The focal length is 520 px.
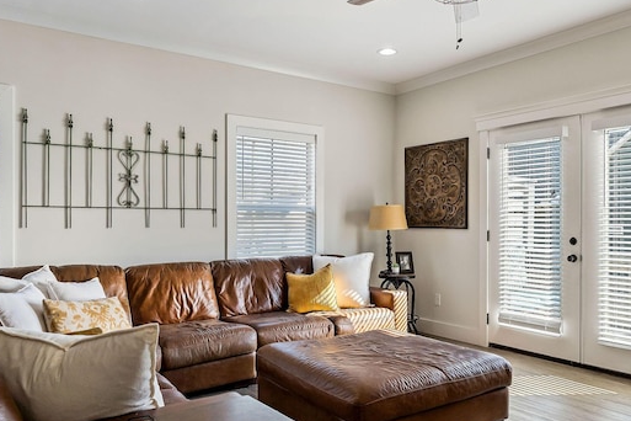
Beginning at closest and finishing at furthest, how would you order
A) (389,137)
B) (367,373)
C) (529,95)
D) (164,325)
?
(367,373) < (164,325) < (529,95) < (389,137)

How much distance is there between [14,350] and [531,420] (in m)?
2.78

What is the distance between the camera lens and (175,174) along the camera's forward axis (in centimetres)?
452

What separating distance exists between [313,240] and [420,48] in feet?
6.93

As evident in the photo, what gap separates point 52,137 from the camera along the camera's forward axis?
13.1 feet

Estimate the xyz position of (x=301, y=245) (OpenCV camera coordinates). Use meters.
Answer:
(-0.13, 0.36, 5.27)

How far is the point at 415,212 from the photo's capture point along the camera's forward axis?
18.4 feet

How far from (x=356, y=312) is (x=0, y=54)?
3.30 metres

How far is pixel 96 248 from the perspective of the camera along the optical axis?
415 centimetres

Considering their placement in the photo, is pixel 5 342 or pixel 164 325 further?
pixel 164 325

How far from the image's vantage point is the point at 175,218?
4523 mm

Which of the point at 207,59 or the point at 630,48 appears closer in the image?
the point at 630,48

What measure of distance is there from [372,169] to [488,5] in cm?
239

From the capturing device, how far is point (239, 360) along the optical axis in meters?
3.68

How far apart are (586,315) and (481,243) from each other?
1150 millimetres

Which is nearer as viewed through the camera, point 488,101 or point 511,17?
point 511,17

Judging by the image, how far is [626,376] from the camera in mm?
3793

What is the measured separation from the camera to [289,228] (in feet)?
17.0

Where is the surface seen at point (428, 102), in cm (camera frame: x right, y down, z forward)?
(121, -114, 551)

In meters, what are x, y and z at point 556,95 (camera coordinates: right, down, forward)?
(2.02, -0.96, 4.29)

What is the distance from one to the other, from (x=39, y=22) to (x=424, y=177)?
3.70m

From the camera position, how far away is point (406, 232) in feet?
18.8

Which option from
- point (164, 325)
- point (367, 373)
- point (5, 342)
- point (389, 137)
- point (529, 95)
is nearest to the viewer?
point (5, 342)
